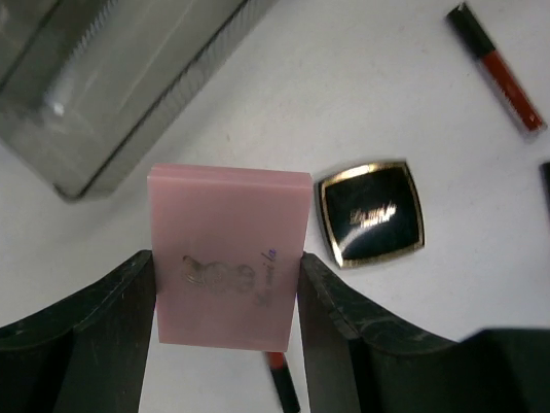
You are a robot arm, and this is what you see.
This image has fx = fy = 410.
In the image, to move the red-and-black tube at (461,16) to the pink palette, is the direction down or up?
down

If you use the black compact as a reference, is the red-and-black tube on the left or the right in the photo?
right

width of the black compact more than 20 centimetres? Reply YES or NO.
NO

Is the pink palette a place that the black compact reaches by moving closer to the camera or farther from the camera?
closer

Moving the red-and-black tube toward the pink palette: is that a move to the left or to the right in this view?
left

With the red-and-black tube as the destination, does the pink palette travel closer to the camera or farther from the camera?
farther

To place the red-and-black tube at the black compact, would a person move it down or up in the picture?
down

